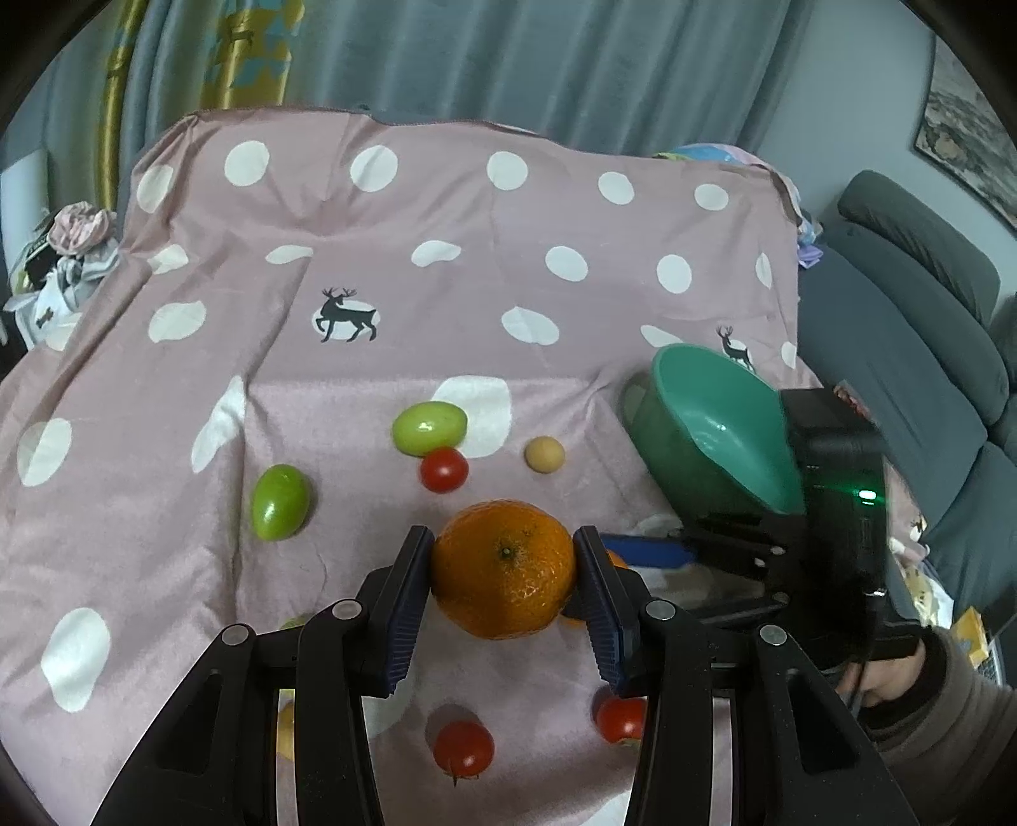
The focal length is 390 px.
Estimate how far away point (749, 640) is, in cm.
6.4
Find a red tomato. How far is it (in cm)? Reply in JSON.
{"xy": [620, 718], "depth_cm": 15.1}
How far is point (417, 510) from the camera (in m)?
0.238
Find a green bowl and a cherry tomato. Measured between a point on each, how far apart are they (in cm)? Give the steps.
Green bowl: pixel (707, 428), depth ≈ 37.3 cm
Cherry tomato: pixel (443, 469), depth ≈ 24.1 cm
Gap across the image ≈ 25.3 cm
Depth gap = 37.3 - 24.1 = 13.2 cm
Total distance = √(gap across the image² + depth gap²) = √(25.3² + 13.2²) = 28.5 cm
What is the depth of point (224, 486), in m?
0.176
